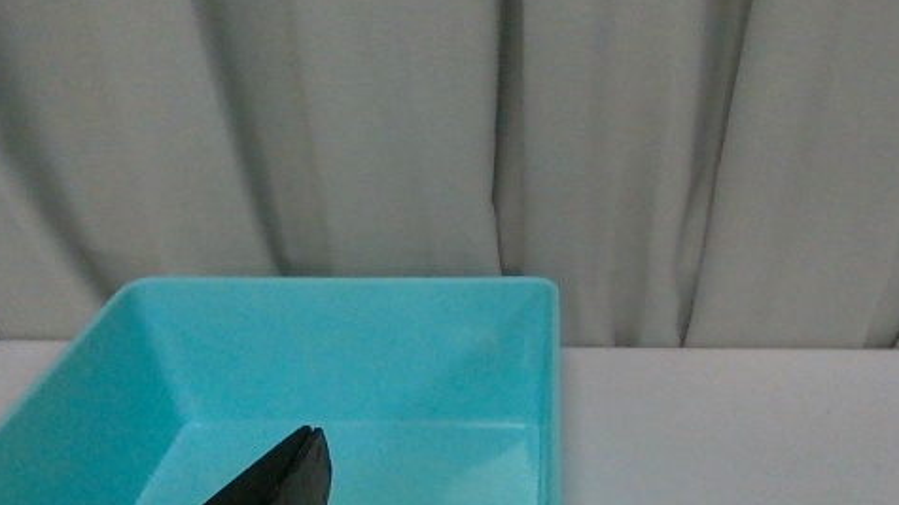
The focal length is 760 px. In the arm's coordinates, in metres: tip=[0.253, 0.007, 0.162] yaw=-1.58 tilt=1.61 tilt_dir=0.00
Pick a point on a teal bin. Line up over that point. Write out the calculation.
Teal bin: at (551, 435)
Going straight down, the gripper lands: below the image
Gap right in the image ≈ -0.008 m
Gap up in the image ≈ 0.177 m
Image right, in the arm's axes = (cos(yaw), sin(yaw)) = (cos(-1.58), sin(-1.58)) = (-0.009, -1.000)
Image up, in the arm's axes = (-sin(yaw), cos(yaw)) = (1.000, -0.009)
Move = gap right × image right + gap up × image up = -0.008 × (-0.009, -1.000) + 0.177 × (1.000, -0.009) = (0.177, 0.006) m
Goal = tip + move = (0.253, 0.007) + (0.177, 0.006) = (0.430, 0.013) m
Length of the move = √(0.177² + 0.006²) = 0.177 m
Lined up before the move (within 0.02 m)? 0.177 ≥ 0.02, so no
